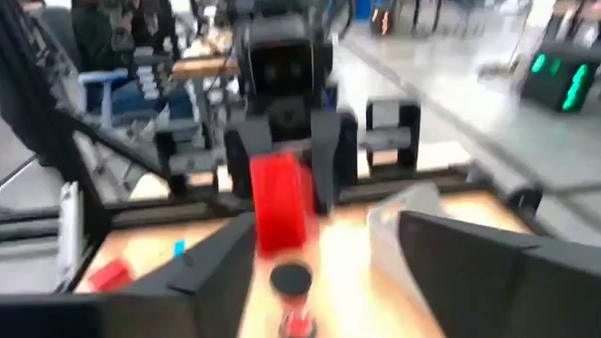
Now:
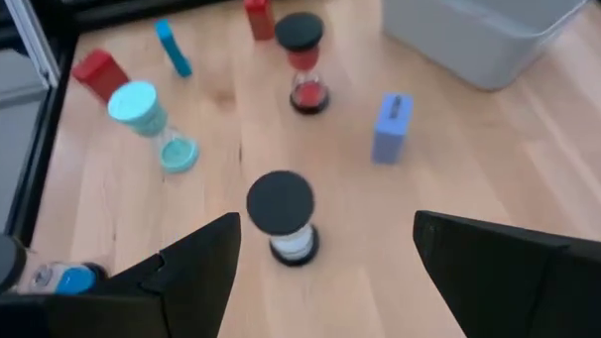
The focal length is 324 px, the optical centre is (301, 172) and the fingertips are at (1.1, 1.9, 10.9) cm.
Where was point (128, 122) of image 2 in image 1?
out of view
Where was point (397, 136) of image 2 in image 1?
out of view
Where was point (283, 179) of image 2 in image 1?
out of view
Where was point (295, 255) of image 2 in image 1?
out of view
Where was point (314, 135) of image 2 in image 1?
out of view
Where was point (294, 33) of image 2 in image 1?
[287, 281]
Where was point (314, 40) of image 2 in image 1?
[304, 288]
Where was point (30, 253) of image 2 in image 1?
out of view
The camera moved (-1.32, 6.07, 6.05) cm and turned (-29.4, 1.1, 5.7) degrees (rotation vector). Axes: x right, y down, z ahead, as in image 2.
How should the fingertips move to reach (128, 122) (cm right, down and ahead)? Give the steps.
Same point in image 1: out of view, so can't triangulate
Depth by eye: about 27.6 cm
Right of the camera = (x - centre x) * depth / focal length = (128 - 301) * 27.6 / 324 = -14.7 cm
Down from the camera = (y - centre y) * depth / focal length = (122 - 172) * 27.6 / 324 = -4.3 cm
From the fingertips = (right, down, depth) - fingertips = (-14.7, -4.3, 27.6) - (1.1, 1.9, 10.9) = (-15.8, -6.2, 16.7) cm
If I closed now, would that point be between the fingertips? no
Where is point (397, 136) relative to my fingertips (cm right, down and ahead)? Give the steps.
Same point in image 1: out of view, so can't triangulate
Depth by eye: about 29.0 cm
Right of the camera = (x - centre x) * depth / focal length = (397 - 301) * 29.0 / 324 = 8.6 cm
Down from the camera = (y - centre y) * depth / focal length = (136 - 172) * 29.0 / 324 = -3.2 cm
From the fingertips = (right, down, depth) - fingertips = (8.6, -3.2, 29.0) - (1.1, 1.9, 10.9) = (7.5, -5.1, 18.1) cm
If I closed now, would that point be between the fingertips? no
